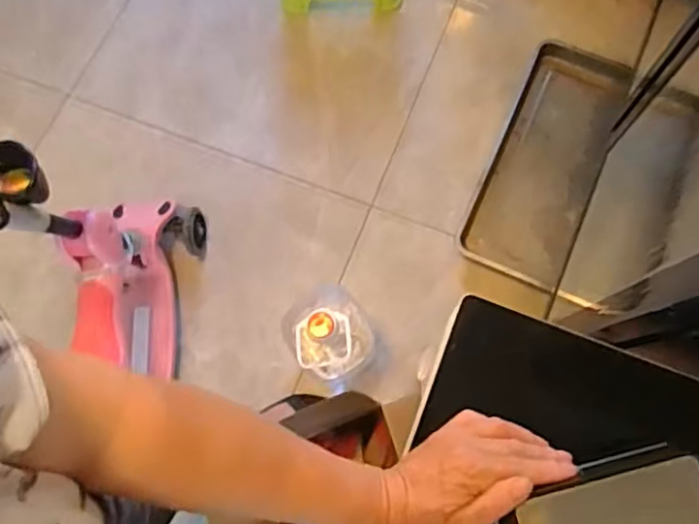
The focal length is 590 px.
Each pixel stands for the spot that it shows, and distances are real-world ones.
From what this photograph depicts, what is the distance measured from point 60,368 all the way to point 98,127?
1249 millimetres

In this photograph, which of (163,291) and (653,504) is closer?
(653,504)

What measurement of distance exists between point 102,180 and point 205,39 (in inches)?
17.50

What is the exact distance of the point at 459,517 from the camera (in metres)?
0.42

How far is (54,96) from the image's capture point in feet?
4.86

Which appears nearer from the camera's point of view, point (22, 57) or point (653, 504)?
point (653, 504)

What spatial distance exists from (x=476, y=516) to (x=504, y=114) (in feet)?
3.53

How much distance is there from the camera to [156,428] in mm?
347

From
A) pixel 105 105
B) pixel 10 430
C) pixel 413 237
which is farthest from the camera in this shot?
pixel 105 105

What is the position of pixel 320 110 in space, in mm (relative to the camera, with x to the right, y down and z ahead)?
(-68, -369, 1413)

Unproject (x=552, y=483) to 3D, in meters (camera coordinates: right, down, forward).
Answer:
(0.148, 0.160, 0.434)

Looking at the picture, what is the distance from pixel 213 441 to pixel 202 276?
99.1 cm

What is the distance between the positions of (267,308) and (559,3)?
1048 mm

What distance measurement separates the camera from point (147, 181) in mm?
1387

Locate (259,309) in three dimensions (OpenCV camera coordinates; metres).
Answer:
(-0.189, 0.097, 1.303)

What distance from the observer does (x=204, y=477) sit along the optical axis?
0.37 meters

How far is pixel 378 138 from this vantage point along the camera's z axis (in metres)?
1.37

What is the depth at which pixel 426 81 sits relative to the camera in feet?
4.53

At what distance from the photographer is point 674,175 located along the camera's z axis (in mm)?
1306

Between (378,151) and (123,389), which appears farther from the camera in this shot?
(378,151)

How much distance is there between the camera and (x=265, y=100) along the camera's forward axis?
1440 millimetres

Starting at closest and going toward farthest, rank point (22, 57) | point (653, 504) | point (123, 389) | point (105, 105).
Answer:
point (123, 389), point (653, 504), point (105, 105), point (22, 57)

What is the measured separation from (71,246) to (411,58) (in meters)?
0.86
